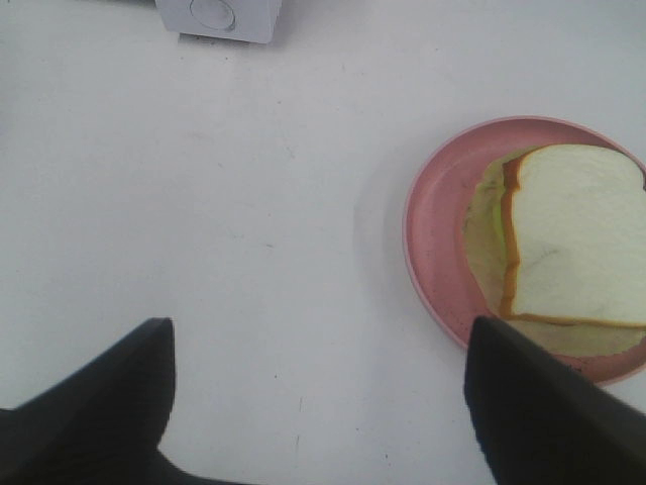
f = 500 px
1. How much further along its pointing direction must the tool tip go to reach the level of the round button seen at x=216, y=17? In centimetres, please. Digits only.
34.5
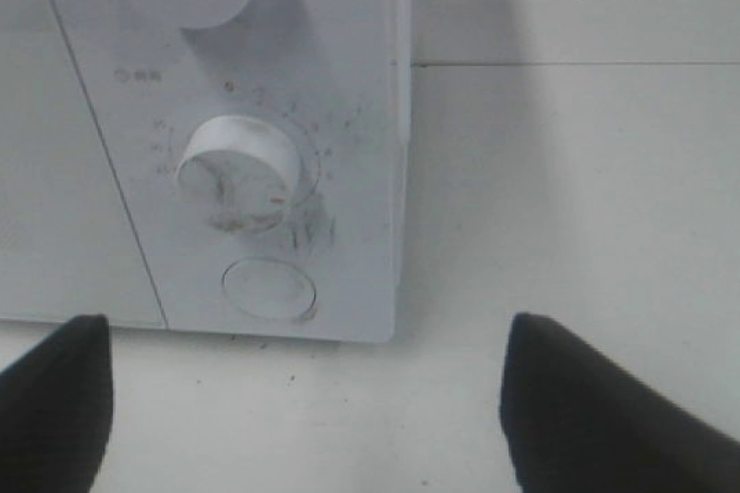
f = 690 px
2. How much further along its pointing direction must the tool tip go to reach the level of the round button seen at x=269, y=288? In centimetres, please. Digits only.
12.6
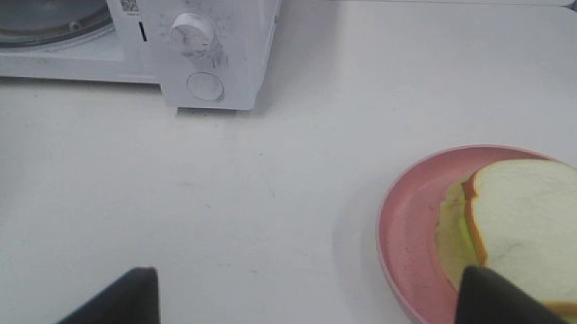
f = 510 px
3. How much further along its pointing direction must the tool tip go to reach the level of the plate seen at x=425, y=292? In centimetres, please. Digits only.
23.7
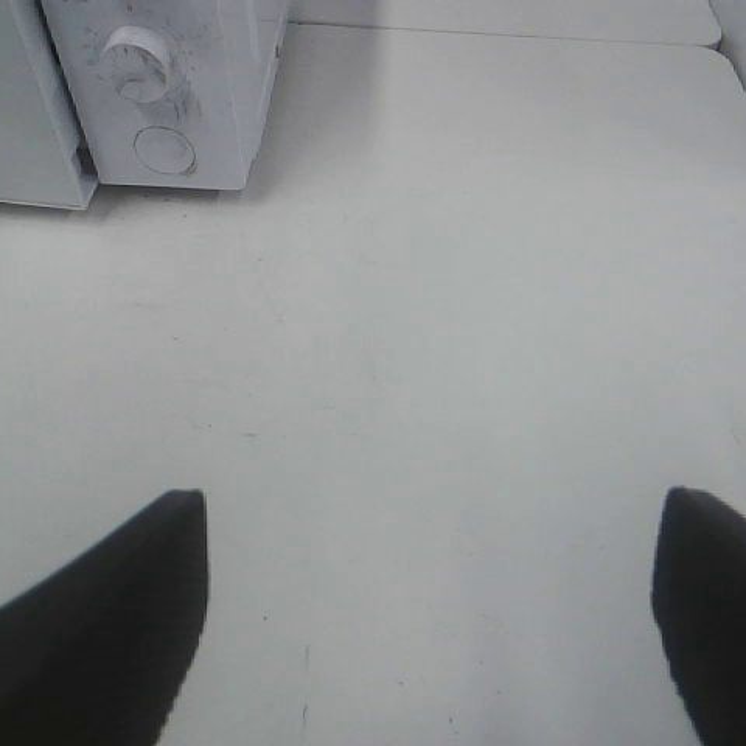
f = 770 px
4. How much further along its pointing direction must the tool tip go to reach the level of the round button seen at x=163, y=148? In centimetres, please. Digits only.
39.5
